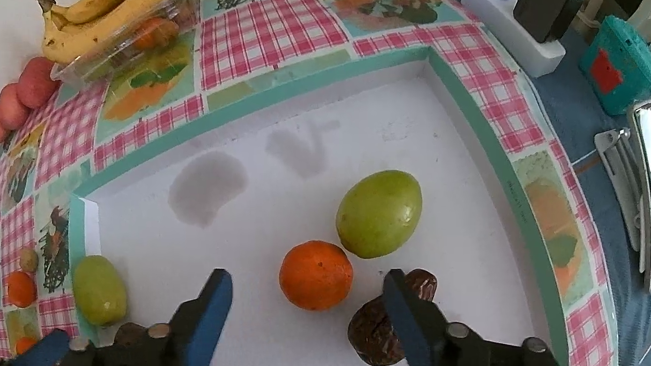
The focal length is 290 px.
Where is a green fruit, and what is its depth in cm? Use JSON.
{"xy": [378, 213], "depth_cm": 13.0}
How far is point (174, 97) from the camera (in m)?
0.21
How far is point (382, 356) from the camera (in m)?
0.12
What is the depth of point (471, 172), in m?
0.16
